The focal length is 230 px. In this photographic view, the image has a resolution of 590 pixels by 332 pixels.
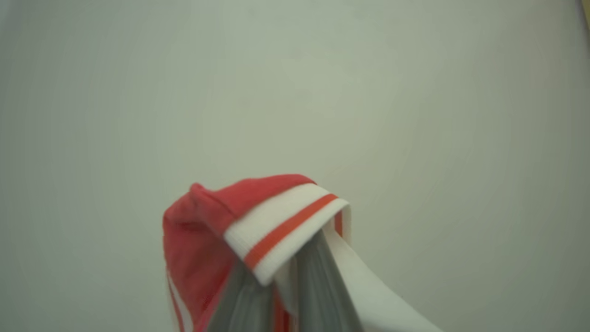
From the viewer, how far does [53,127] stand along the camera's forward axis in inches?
25.89

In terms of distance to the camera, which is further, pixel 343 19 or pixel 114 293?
pixel 343 19

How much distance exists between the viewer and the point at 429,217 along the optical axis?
68.9 centimetres

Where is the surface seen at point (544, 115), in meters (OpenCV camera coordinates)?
(0.884, -0.238, 0.750)

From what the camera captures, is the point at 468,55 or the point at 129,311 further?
the point at 468,55

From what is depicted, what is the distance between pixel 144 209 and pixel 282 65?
1.971ft

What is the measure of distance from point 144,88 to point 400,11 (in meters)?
0.876

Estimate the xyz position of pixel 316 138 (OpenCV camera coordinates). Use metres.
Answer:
(0.067, -0.137, 0.699)

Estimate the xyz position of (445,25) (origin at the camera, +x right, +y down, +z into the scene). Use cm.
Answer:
(52.0, -54.1, 75.2)

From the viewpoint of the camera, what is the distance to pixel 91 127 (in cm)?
66.5

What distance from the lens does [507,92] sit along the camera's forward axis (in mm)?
748

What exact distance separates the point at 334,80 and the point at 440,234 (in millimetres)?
584

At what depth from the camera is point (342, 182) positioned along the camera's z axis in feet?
2.266

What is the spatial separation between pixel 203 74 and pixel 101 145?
0.374 meters

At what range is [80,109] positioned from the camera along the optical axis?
669 mm

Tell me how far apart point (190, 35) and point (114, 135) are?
389mm

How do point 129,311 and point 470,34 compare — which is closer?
point 129,311

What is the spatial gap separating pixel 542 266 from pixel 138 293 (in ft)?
4.086

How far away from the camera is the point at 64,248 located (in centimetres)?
61.8

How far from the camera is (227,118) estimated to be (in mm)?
689

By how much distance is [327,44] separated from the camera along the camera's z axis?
722mm
